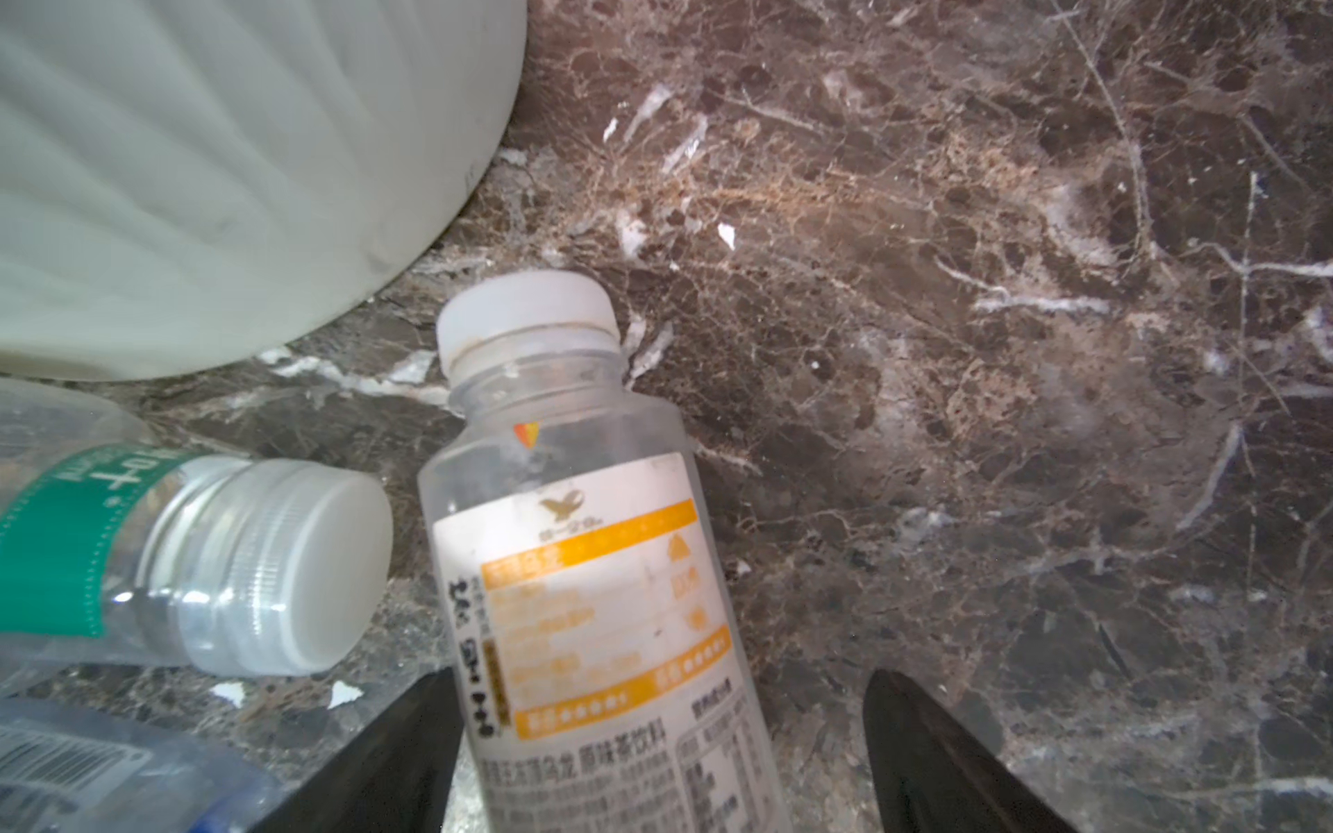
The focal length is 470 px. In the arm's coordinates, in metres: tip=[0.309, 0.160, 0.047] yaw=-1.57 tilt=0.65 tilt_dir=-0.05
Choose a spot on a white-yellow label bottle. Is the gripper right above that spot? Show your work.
White-yellow label bottle: pixel (618, 736)
Going straight down, the gripper lands at: (655, 697)
Gap right in the image ≈ -0.006 m
Gap up in the image ≈ 0.002 m
Image right, in the arm's axes = (cos(yaw), sin(yaw)) = (cos(-1.57), sin(-1.57)) = (0.001, -1.000)
Image up, in the arm's axes = (-sin(yaw), cos(yaw)) = (1.000, 0.001)
Move = gap right * image right + gap up * image up = -0.006 * (0.001, -1.000) + 0.002 * (1.000, 0.001) = (0.002, 0.006) m
Target = tip + move = (0.309, 0.160) + (0.002, 0.006) = (0.311, 0.166) m
Distance to move = sqrt(0.002^2 + 0.006^2) = 0.006 m
Lined up (within 0.02 m)? 0.006 < 0.02, so yes
